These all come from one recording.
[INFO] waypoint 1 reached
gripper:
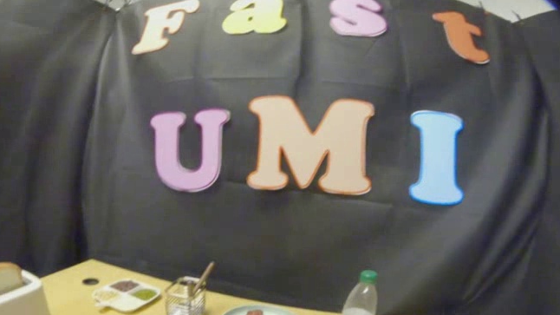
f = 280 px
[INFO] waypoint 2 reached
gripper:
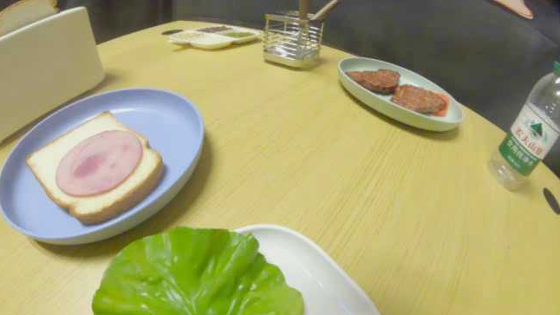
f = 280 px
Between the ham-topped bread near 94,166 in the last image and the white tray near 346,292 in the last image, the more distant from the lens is the ham-topped bread.
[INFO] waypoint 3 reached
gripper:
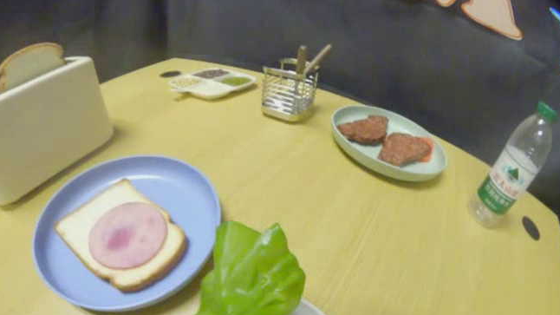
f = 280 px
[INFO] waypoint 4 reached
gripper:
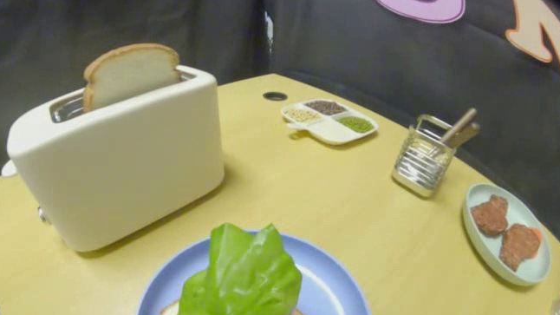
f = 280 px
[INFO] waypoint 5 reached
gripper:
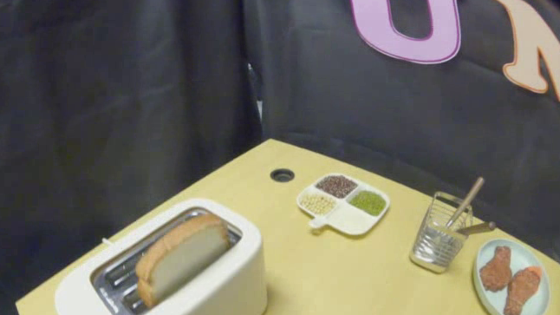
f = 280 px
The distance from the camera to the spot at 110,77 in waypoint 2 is sixteen inches.
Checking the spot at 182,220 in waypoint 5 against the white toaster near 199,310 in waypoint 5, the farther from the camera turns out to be the spot at 182,220 in waypoint 5.
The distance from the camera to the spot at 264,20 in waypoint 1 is thirty-seven inches.
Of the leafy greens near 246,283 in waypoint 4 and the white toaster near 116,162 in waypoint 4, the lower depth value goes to the leafy greens.
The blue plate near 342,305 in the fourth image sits nine inches from the camera.
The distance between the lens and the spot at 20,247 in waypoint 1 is twenty-four inches.
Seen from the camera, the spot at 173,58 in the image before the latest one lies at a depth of ten inches.
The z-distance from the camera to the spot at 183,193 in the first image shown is thirty-six inches.
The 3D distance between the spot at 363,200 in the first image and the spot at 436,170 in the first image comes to ten inches.
